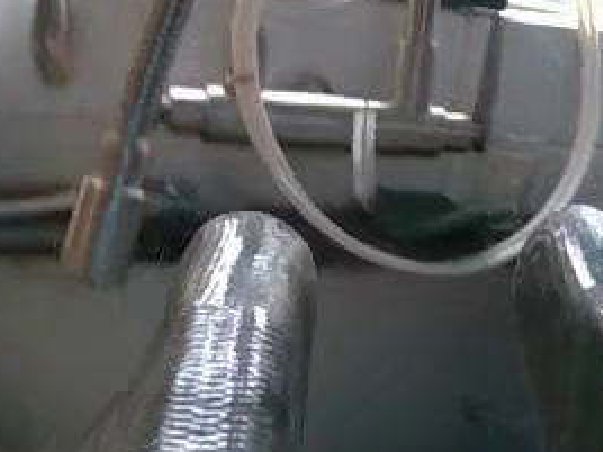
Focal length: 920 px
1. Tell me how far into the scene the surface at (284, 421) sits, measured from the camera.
Roughly 70 millimetres
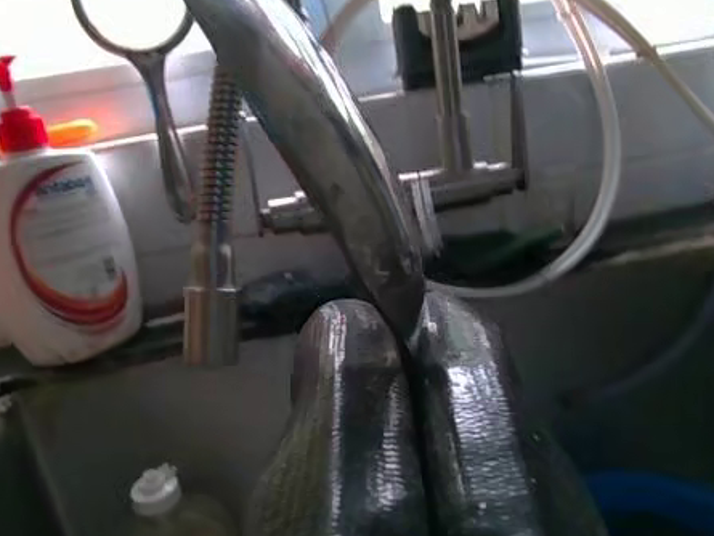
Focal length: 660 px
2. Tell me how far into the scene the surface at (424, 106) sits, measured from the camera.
Roughly 450 millimetres
